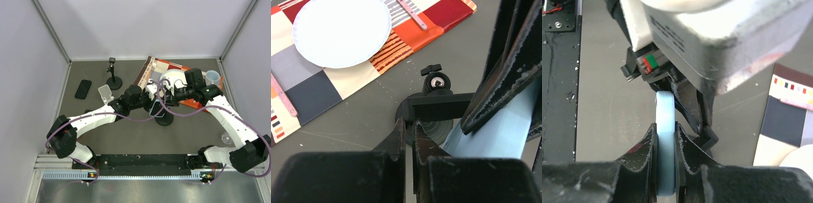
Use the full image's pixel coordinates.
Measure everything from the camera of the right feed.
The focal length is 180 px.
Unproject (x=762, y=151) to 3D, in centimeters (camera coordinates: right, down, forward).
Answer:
(17.6, 10.4, 37.4)

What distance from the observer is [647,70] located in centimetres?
10.0

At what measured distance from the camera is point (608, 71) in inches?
15.93

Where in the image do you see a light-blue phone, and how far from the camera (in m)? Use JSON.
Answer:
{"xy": [665, 106], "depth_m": 0.119}

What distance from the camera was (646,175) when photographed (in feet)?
0.205

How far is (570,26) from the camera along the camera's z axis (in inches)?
16.50

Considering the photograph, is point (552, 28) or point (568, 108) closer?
point (568, 108)

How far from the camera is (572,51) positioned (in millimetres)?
411

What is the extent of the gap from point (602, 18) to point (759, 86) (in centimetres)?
41.0

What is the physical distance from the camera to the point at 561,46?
1.349ft

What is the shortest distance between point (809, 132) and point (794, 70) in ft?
0.476

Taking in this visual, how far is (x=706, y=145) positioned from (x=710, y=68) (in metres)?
0.152

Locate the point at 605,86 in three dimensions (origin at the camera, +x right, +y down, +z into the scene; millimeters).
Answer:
(-160, -32, 396)

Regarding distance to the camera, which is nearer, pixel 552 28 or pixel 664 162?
pixel 664 162

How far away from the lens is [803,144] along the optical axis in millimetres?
384

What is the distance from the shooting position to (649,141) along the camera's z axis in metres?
0.103

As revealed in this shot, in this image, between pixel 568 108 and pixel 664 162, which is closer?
pixel 664 162

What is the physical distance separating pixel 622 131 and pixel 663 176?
286 mm
